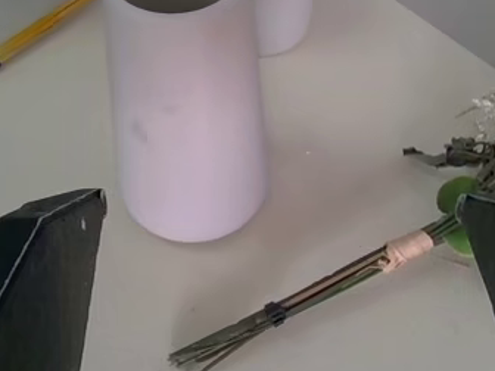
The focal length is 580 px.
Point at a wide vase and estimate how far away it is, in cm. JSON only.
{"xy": [186, 93], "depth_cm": 23.5}
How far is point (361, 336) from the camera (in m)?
0.28
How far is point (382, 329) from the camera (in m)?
0.28
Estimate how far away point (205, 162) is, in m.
0.26
